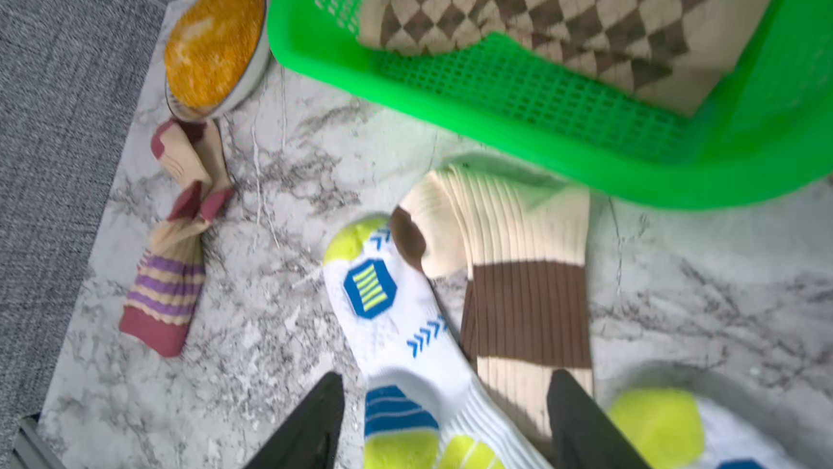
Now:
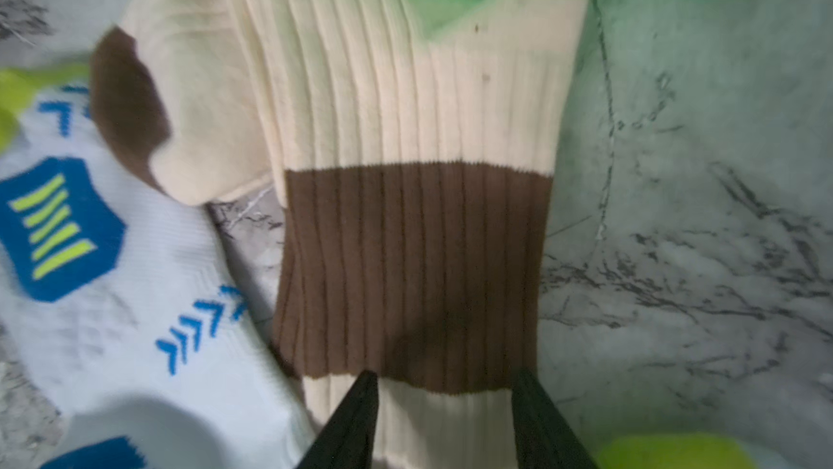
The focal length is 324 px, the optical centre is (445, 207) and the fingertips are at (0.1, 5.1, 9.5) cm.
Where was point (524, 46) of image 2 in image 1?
[566, 215]
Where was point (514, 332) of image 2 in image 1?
[576, 339]
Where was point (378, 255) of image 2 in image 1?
[510, 302]
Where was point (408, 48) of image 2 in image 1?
[520, 215]
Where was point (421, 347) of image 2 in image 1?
[531, 345]
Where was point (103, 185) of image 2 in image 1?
[390, 270]
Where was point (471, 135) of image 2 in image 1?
[548, 249]
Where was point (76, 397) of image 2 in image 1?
[370, 367]
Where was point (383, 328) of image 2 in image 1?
[513, 335]
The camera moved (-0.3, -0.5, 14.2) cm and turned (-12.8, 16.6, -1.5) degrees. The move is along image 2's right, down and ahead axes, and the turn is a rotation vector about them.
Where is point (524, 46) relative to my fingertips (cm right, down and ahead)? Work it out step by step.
Same point in image 1: (566, 215)
Lens distortion: small, but non-square pixels can throw off triangulation
Depth by eye ≈ 9.2 cm
Right of the camera ≈ 2.2 cm
Down from the camera ≈ -4.2 cm
From the fingertips = (right, down, depth) − fingertips = (2.2, -4.2, 9.2) − (0.1, 5.1, 9.5) = (2.1, -9.3, -0.3) cm
Between the fingers? no
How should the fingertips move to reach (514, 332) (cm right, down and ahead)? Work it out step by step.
Same point in image 1: (576, 339)
Lens distortion: small, but non-square pixels can throw off triangulation
Depth by eye ≈ 10.1 cm
Right of the camera ≈ 2.1 cm
Down from the camera ≈ 3.6 cm
From the fingertips = (right, down, depth) − fingertips = (2.1, 3.6, 10.1) − (0.1, 5.1, 9.5) = (2.0, -1.5, 0.6) cm
Between the fingers? maybe
